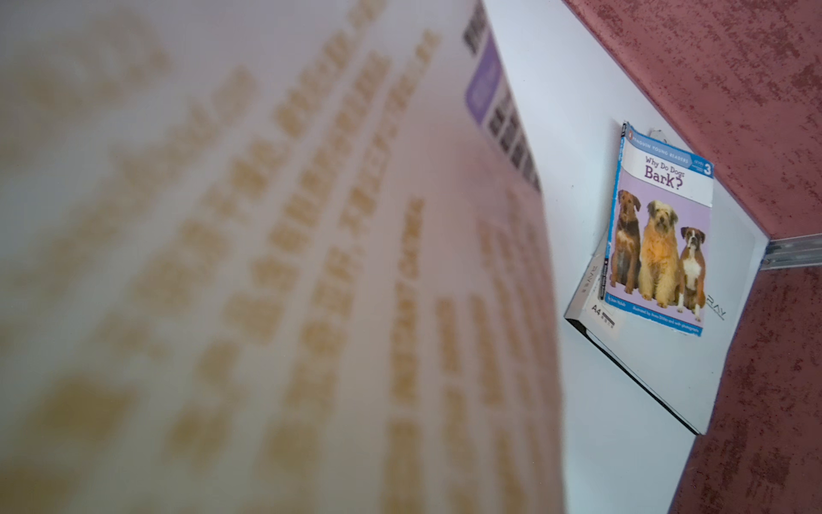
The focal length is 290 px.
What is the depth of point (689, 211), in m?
0.385
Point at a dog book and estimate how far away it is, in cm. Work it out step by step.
Pixel: (655, 268)
Opposite edges: (649, 319), (674, 147)
Span in pixels = √((674 - 649)² + (319 - 147)²) = 174 px
True span ≈ 22.7 cm
Depth = focal length · true span / span in pixels = 290 · 22.7 / 174 = 37.8 cm
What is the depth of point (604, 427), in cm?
34.0
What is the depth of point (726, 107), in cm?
42.5
